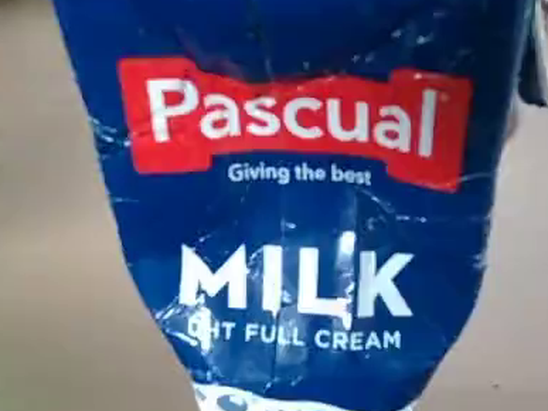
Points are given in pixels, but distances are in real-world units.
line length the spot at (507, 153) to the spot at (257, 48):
16 in
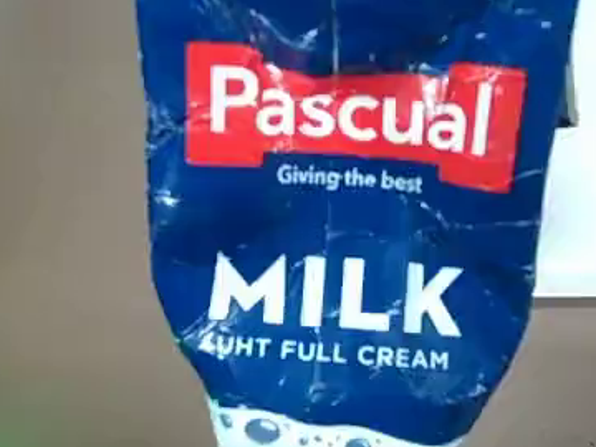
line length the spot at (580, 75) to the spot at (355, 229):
12 in
